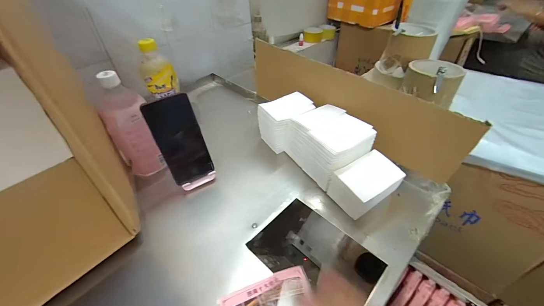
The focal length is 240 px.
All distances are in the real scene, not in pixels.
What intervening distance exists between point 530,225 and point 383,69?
0.418 meters

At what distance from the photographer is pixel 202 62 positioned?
0.739m

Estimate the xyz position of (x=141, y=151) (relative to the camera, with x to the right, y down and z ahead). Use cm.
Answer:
(-24.7, -0.3, 44.6)

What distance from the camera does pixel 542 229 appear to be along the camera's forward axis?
1.438 feet

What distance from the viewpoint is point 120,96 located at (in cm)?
41.5

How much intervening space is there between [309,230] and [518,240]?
41.9 centimetres

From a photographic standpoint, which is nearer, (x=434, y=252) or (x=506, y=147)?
(x=506, y=147)

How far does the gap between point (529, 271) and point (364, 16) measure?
99.6cm

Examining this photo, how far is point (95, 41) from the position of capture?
0.533 metres

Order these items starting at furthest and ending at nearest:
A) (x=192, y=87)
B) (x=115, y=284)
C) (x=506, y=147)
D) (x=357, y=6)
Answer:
(x=357, y=6)
(x=192, y=87)
(x=506, y=147)
(x=115, y=284)

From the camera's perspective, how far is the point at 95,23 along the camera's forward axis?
524mm

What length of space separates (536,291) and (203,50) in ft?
3.334

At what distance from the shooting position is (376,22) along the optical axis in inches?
39.81

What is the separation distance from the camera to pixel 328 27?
1.158 meters

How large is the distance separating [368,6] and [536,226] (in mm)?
928

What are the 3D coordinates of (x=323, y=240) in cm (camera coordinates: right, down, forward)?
(11.3, 19.1, 51.6)

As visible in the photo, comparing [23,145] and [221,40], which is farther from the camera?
[221,40]

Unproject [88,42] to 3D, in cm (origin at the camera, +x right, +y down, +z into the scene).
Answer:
(-40.5, -24.3, 52.2)

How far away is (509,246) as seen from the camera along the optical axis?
500 mm

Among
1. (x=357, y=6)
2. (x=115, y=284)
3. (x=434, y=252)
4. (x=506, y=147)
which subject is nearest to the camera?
(x=115, y=284)

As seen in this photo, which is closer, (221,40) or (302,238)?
(302,238)

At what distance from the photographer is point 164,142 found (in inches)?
15.95

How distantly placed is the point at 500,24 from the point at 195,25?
4.402 feet
